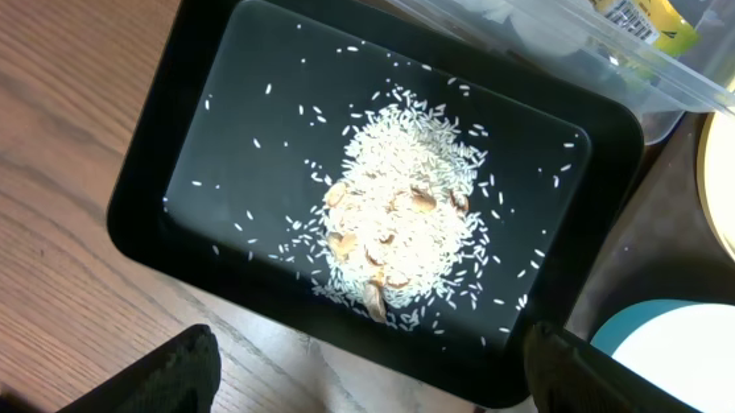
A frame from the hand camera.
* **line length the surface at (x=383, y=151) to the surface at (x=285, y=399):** 18 cm.
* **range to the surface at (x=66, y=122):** 29 cm.
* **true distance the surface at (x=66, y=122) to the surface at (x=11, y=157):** 5 cm.
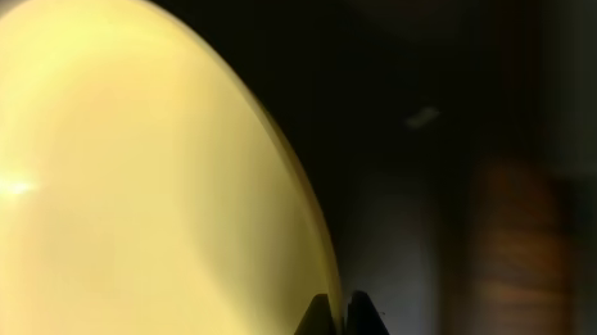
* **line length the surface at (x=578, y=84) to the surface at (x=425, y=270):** 9 cm.
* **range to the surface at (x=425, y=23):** 16 cm.
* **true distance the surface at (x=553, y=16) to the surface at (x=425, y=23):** 5 cm.
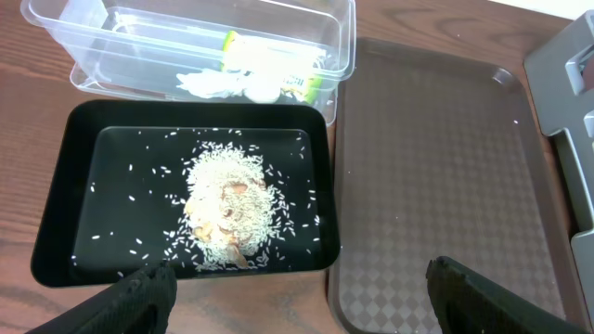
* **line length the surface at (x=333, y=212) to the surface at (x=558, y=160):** 37 cm.
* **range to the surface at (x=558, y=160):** 44 cm.
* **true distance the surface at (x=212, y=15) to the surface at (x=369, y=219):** 35 cm.
